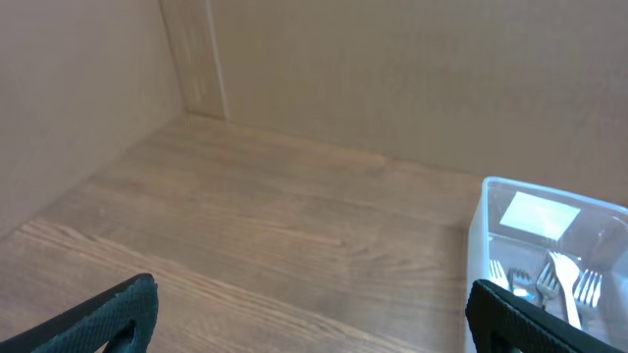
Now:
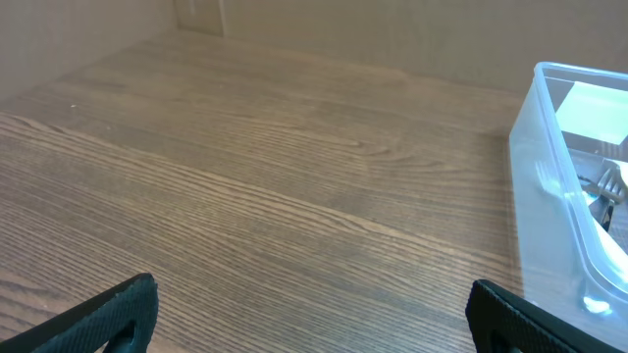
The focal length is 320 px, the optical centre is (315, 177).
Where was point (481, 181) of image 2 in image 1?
[442, 279]
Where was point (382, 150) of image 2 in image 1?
[361, 249]
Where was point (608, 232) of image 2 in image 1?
hidden
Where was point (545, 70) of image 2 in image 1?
[491, 183]
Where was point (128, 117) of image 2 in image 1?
[148, 221]
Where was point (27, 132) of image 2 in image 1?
[67, 242]
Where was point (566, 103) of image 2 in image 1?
[511, 208]
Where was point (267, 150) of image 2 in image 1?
[265, 254]
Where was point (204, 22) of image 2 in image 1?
[208, 109]
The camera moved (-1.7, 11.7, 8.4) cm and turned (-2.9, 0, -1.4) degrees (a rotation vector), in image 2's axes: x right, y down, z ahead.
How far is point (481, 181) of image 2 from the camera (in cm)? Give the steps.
Same point in image 1: (442, 279)
Lens distortion: small
Corrected for the turn = (442, 279) rotated by (2.9, 0, 1.4) degrees = (438, 264)
Shift in y = 264 - 181 = 83 px
Pixels from centre = 264 - 177 = 87 px
Depth = (focal length × move down - pixels from centre × move ahead) / shift = (320 × 11.7 - 87 × 8.4) / 83 = (3744 - 730.8) / 83 = 3013.2 / 83 = 36.3 cm
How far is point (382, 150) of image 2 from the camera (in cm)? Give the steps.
Same point in image 1: (361, 249)
Lens distortion: small
Corrected for the turn = (361, 249) rotated by (2.9, 0, 1.4) degrees = (359, 233)
Shift in y = 233 - 150 = 83 px
Pixels from centre = 233 - 177 = 56 px
Depth = (focal length × move down - pixels from centre × move ahead) / shift = (320 × 11.7 - 56 × 8.4) / 83 = (3744 - 470.4) / 83 = 3273.6 / 83 = 39.4 cm
